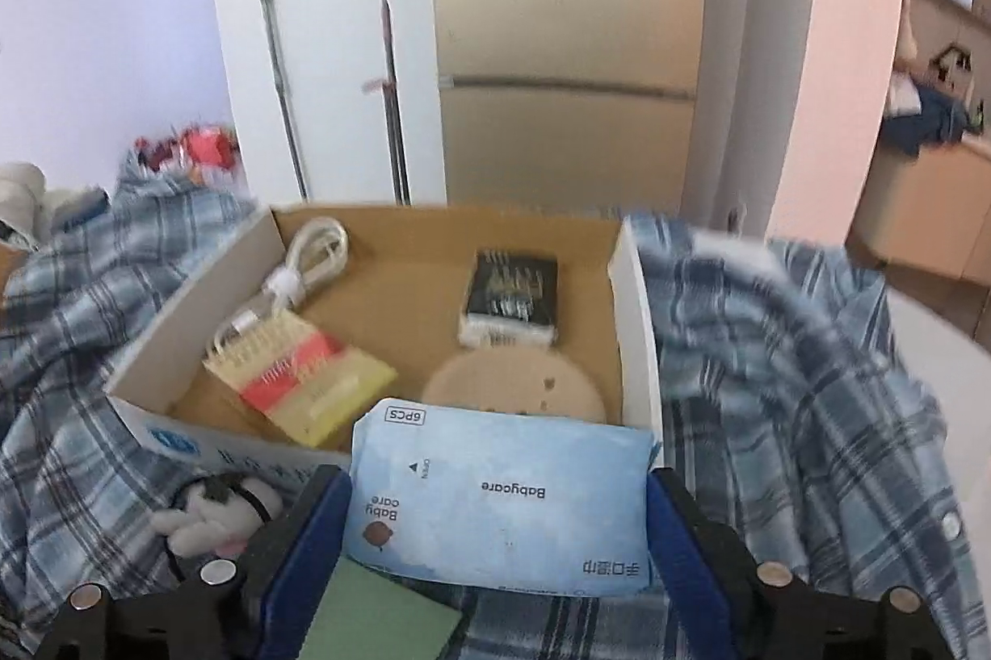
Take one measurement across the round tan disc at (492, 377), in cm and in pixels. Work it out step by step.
Actual size ≈ 7.1 cm
Opposite edges: (436, 372), (595, 387)
Apparent size = √((595 − 436)² + (387 − 372)²) = 160 px
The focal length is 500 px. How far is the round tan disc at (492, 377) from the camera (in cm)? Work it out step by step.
Distance from the camera = focal length × actual size / apparent size = 500 × 7.1 / 160 = 22.2 cm
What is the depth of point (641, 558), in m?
0.103
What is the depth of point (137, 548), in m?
0.163
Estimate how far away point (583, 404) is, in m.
0.210
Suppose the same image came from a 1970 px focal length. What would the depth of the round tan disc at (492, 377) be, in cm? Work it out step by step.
Distance from the camera = focal length × actual size / apparent size = 1970 × 7.1 / 160 = 87.4 cm
